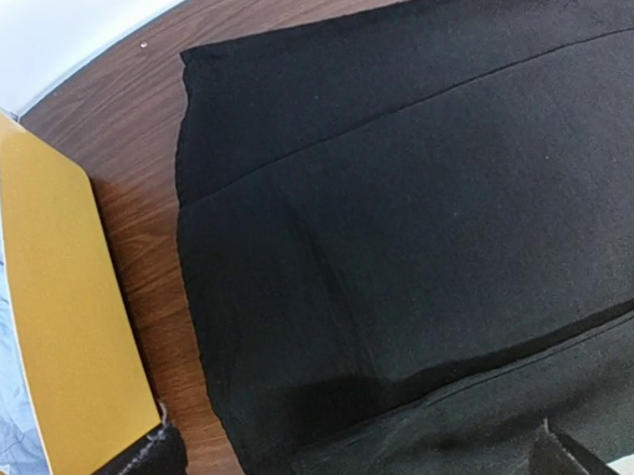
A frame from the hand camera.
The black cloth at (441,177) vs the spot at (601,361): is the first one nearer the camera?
no

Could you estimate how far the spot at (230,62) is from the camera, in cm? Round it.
Around 27cm.

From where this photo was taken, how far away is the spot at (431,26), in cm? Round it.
26cm.

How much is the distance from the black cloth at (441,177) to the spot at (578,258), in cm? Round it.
Roughly 9cm in a straight line.

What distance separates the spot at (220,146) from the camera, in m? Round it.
Estimated at 0.28m.

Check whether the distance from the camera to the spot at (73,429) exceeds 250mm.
no

